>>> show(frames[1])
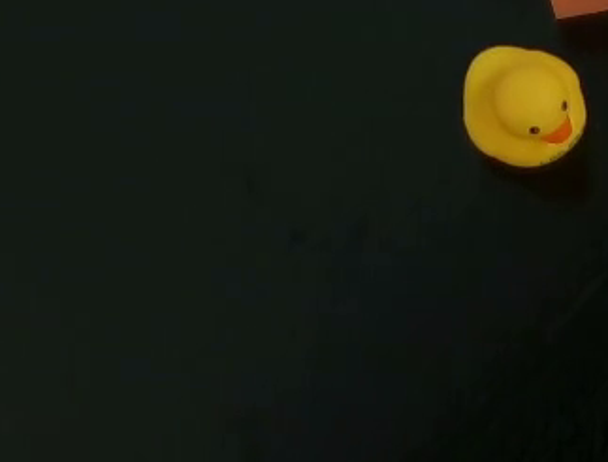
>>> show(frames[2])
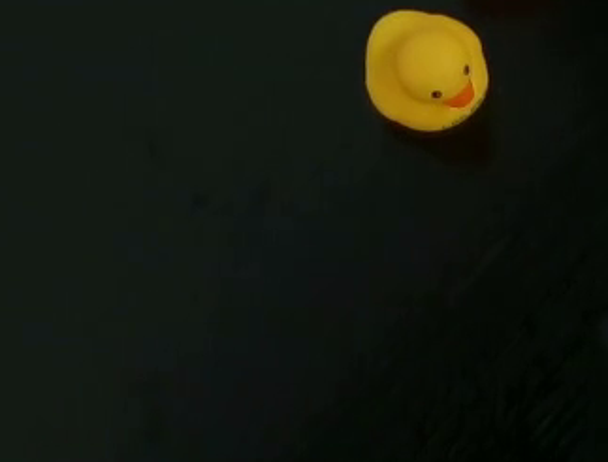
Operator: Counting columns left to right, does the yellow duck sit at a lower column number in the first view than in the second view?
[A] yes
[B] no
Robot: B
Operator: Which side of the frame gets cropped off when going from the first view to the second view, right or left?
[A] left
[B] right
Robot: A
